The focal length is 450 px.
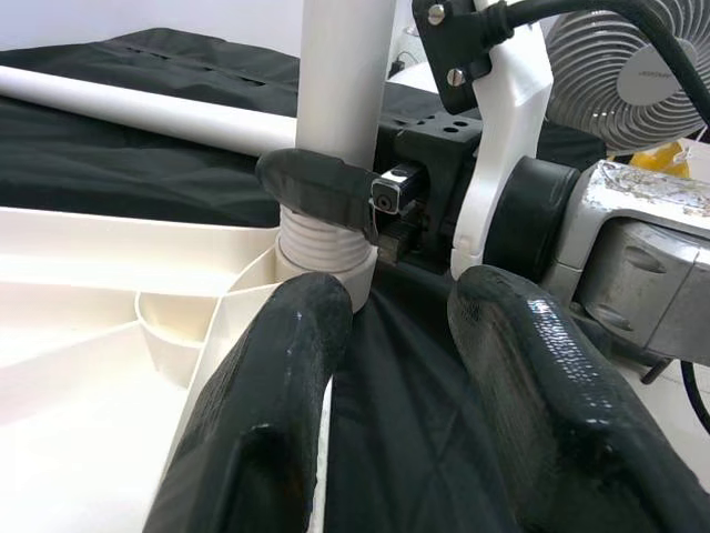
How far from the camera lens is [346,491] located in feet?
0.601

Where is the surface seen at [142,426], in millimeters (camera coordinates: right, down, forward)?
(-90, 68, 181)

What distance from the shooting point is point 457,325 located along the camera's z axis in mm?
97

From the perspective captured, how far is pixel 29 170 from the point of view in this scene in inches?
11.96

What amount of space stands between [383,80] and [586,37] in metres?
0.409

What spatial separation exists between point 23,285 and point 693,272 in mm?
257

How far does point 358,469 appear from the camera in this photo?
191mm

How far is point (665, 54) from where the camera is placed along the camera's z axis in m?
0.120

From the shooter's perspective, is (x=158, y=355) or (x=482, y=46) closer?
(x=482, y=46)

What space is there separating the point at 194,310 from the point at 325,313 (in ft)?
0.480

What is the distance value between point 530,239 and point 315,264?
10.4 centimetres

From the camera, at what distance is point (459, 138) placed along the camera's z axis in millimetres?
156

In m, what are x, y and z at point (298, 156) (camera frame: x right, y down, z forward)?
(-0.026, -0.041, 0.183)

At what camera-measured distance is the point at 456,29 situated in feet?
0.431

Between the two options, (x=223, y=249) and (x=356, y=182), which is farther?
(x=223, y=249)

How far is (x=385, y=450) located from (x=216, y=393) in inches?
6.07

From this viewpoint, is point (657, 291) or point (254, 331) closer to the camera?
point (254, 331)

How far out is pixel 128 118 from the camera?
37.0cm

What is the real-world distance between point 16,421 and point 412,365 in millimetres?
174

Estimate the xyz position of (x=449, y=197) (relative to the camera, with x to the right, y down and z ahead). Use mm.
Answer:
(31, -22, 161)

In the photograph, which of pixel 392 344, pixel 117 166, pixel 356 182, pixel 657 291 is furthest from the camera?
pixel 117 166

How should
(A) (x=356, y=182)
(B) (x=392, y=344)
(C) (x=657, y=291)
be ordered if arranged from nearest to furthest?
(C) (x=657, y=291)
(A) (x=356, y=182)
(B) (x=392, y=344)

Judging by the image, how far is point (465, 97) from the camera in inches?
5.76
